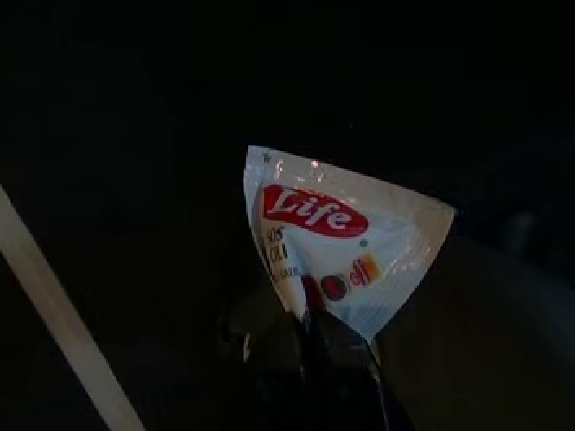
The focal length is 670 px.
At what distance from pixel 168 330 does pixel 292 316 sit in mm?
481

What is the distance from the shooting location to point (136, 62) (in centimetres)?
53.0

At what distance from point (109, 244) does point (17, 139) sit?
0.364 ft

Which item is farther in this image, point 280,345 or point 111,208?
point 111,208

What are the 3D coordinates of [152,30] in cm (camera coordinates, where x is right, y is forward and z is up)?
(-10.7, 53.0, 14.7)

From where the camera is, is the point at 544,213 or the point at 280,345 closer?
the point at 280,345

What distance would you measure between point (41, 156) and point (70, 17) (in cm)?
11.1

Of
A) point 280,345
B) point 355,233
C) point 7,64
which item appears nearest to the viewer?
point 280,345

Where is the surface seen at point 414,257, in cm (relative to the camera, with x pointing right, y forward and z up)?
(2.4, 12.7, -0.8)

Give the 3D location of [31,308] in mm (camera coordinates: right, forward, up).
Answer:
(-214, 542, -78)

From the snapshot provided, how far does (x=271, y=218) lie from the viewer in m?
0.128

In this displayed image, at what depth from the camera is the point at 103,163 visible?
537 mm

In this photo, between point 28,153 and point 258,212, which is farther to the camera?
point 28,153

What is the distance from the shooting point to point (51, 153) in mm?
528

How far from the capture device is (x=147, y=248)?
0.552 metres

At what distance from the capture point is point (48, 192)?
1.742 feet

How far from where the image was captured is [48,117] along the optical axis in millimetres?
523

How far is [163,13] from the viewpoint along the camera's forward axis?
0.530m

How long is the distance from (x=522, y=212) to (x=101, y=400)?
415 mm

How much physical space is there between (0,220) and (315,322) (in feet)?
1.613

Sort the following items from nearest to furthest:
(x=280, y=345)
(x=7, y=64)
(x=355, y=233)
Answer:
(x=280, y=345)
(x=355, y=233)
(x=7, y=64)

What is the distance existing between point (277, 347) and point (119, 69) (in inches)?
18.76

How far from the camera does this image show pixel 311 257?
0.122 meters
